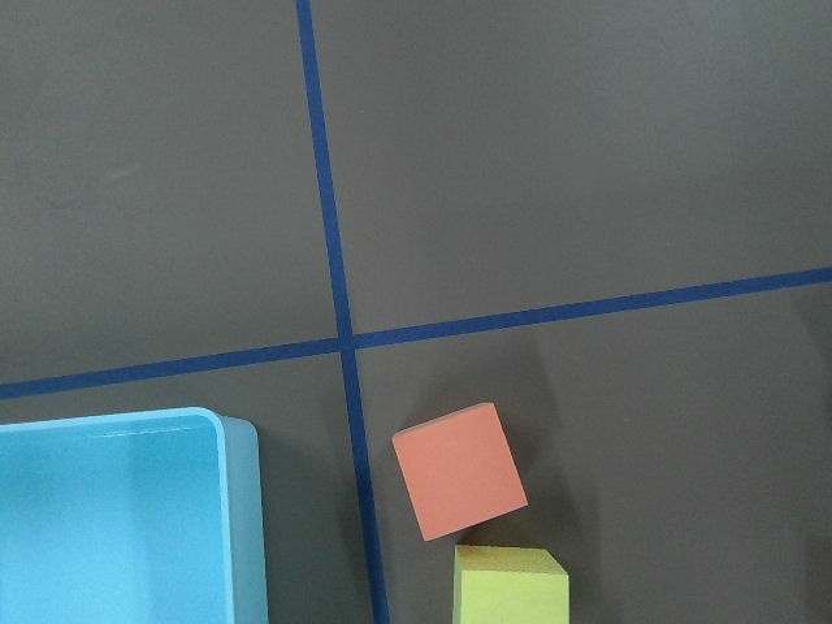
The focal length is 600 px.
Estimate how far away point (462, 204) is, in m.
0.428
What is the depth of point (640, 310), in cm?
41.9
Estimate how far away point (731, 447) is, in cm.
40.7
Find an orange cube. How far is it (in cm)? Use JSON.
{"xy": [455, 455], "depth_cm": 34.8}
